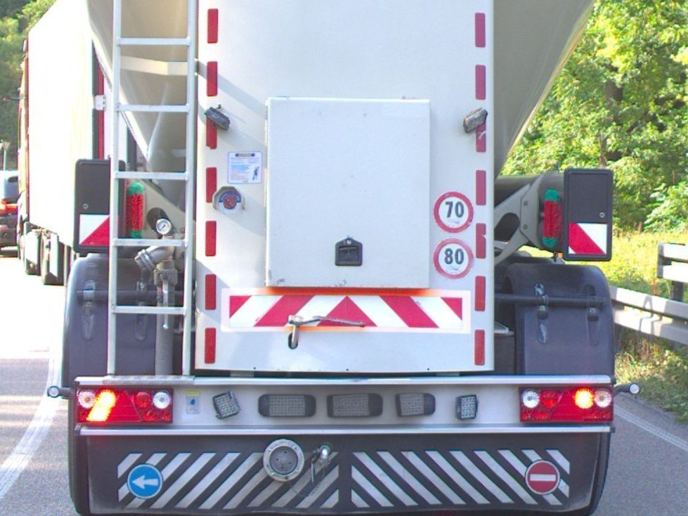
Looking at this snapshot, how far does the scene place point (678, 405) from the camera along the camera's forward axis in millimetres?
17721

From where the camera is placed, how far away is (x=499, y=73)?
35.9 feet

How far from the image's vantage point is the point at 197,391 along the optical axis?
1075 centimetres

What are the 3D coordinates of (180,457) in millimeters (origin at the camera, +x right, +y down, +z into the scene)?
(-726, 880, 10749)

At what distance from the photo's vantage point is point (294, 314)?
35.2 ft

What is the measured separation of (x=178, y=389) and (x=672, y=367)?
9412 mm

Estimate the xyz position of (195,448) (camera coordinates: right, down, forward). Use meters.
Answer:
(-0.66, 0.84, 10.78)

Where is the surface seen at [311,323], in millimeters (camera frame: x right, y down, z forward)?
(-144, 288, 10757)

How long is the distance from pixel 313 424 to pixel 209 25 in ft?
6.11

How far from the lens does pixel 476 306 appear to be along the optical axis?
1077 centimetres

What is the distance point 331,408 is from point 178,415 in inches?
26.9

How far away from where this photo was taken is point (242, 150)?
35.3 ft

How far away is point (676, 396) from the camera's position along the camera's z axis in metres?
17.9

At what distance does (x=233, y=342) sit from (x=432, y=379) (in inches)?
87.7

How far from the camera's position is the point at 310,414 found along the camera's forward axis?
422 inches

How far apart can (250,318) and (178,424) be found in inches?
22.2

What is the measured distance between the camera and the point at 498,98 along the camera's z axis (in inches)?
431

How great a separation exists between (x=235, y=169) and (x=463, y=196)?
1.04m
